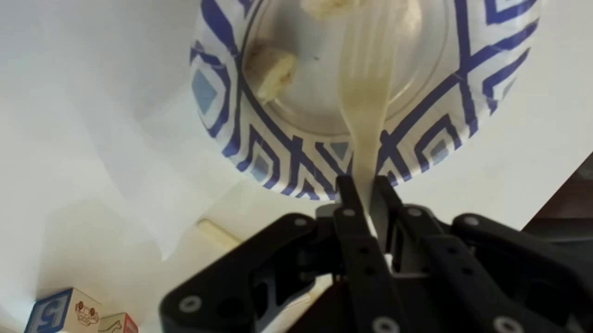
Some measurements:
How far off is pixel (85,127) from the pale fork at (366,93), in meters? Close to 0.137 m.
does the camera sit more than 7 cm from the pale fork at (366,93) yep
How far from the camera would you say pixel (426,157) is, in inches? Estimated at 7.0 in.
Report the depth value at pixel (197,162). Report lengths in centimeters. Close to 19.3 cm.
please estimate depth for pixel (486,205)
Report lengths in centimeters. I'd say 30.7 cm.
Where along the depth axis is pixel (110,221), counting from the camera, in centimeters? Pixel (110,221) sits about 20.5 cm away.
